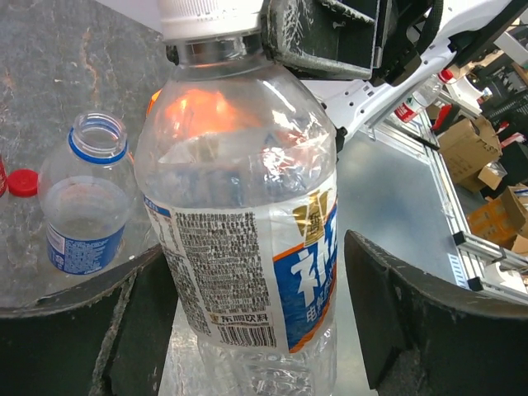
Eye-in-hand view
A laser rangefinder at the camera fires one pulse that strikes both the red cap at <22, 181> and the blue-labelled bottle at <87, 183>. Does the reflection off the red cap at <22, 181> come back later?
A. no B. yes
B
From the middle of the image, which direction, right or left, should a sideways sweep go so that it meets the red cap at <22, 181> on its way to the border?
A. left B. right
A
When packing items in order from the camera's right side to its left side, would the gripper be packed after the blue-labelled bottle at <87, 183>?
A. no B. yes
A
Adding atmospheric haze in post, where far objects fade toward gray, which of the blue-labelled bottle at <87, 183> or the red cap at <22, 181> would fade more toward gray?
A. the red cap B. the blue-labelled bottle
A
